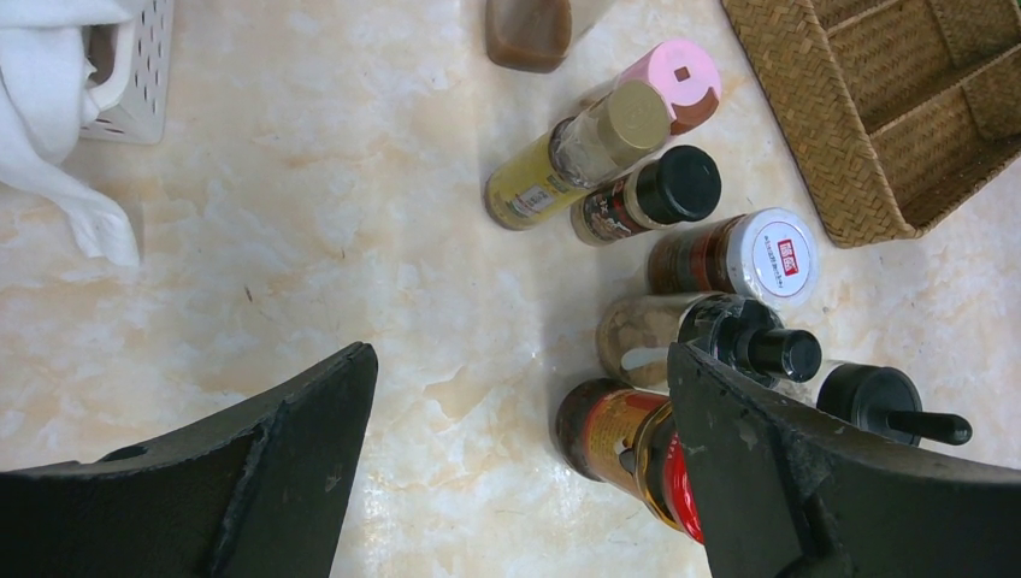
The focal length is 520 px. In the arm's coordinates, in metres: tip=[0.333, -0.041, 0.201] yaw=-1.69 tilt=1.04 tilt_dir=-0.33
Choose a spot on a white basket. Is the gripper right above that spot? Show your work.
White basket: pixel (129, 96)
Where the gripper would land: (420, 357)
Error right in the picture ≈ -0.140 m
Error up in the picture ≈ 0.111 m
Picture right, in the arm's axes = (cos(yaw), sin(yaw)) = (cos(-1.69), sin(-1.69)) = (-0.119, -0.993)
Picture up, in the arm's axes = (-sin(yaw), cos(yaw)) = (0.993, -0.119)
Move = error right · picture right + error up · picture up = -0.140 · (-0.119, -0.993) + 0.111 · (0.993, -0.119) = (0.127, 0.126) m
Target = tip + move = (0.333, -0.041) + (0.127, 0.126) = (0.460, 0.085) m
Length of the move = √(0.127² + 0.126²) = 0.179 m
Lined up (within 0.02 m)? 0.179 ≥ 0.02, so no
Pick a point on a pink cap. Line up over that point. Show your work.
Pink cap: pixel (674, 66)
Where the gripper would land: (420, 357)
Error right in the picture ≈ 0.110 m
Error up in the picture ≈ 0.151 m
Picture right, in the arm's axes = (cos(yaw), sin(yaw)) = (cos(-1.69), sin(-1.69)) = (-0.119, -0.993)
Picture up, in the arm's axes = (-sin(yaw), cos(yaw)) = (0.993, -0.119)
Move = error right · picture right + error up · picture up = 0.110 · (-0.119, -0.993) + 0.151 · (0.993, -0.119) = (0.137, -0.127) m
Target = tip + move = (0.333, -0.041) + (0.137, -0.127) = (0.470, -0.168) m
Length of the move = √(0.137² + (-0.127)²) = 0.187 m
Lined up already (within 0.02 m)? 0.187 ≥ 0.02, so no
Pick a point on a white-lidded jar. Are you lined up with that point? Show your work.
White-lidded jar: pixel (745, 255)
Where the gripper would land: (420, 357)
Error right in the picture ≈ 0.165 m
Error up in the picture ≈ 0.058 m
Picture right, in the arm's axes = (cos(yaw), sin(yaw)) = (cos(-1.69), sin(-1.69)) = (-0.119, -0.993)
Picture up, in the arm's axes = (-sin(yaw), cos(yaw)) = (0.993, -0.119)
Move = error right · picture right + error up · picture up = 0.165 · (-0.119, -0.993) + 0.058 · (0.993, -0.119) = (0.038, -0.171) m
Target = tip + move = (0.333, -0.041) + (0.038, -0.171) = (0.371, -0.212) m
Length of the move = √(0.038² + (-0.171)²) = 0.175 m
Lined up (within 0.02 m)? 0.175 ≥ 0.02, so no
